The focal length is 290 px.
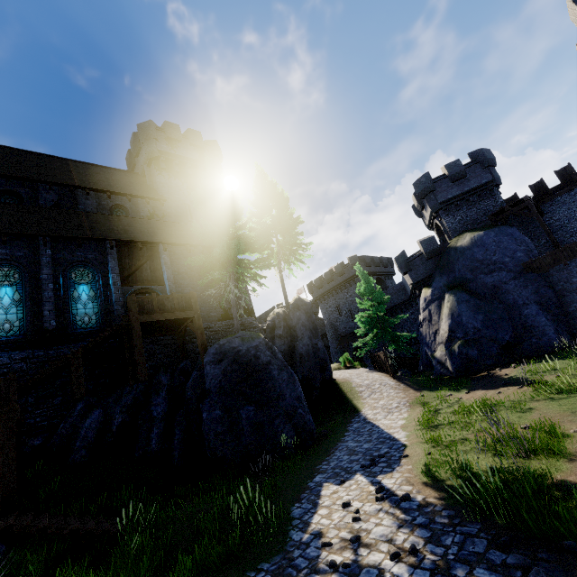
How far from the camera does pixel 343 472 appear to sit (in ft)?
31.3

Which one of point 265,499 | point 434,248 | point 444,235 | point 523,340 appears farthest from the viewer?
point 444,235

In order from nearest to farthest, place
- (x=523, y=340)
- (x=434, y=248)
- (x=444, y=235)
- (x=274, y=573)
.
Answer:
(x=274, y=573) < (x=523, y=340) < (x=434, y=248) < (x=444, y=235)

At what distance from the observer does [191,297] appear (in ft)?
50.9

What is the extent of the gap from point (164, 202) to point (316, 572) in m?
25.5

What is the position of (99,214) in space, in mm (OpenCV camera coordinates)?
(-12654, -4983, 19328)

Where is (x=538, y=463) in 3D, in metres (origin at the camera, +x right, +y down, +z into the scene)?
(5.47, 3.83, 6.31)

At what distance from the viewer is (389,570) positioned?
15.7 feet

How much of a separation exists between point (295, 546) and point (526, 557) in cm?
426

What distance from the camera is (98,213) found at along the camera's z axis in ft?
64.5

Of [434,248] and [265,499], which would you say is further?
[434,248]

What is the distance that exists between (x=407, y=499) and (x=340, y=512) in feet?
5.46

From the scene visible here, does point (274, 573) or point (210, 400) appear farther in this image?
point (210, 400)

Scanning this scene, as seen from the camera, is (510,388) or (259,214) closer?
(510,388)

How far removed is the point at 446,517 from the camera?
18.6 ft

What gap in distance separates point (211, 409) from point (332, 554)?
9328 mm

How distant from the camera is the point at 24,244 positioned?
1485 centimetres

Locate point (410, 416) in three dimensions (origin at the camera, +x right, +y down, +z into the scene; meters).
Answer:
(5.83, 6.13, 13.77)

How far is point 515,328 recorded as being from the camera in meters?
19.1

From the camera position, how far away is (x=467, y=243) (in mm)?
23828

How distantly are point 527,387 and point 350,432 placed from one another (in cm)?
785

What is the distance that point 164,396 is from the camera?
558 inches

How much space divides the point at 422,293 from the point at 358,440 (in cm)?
1796
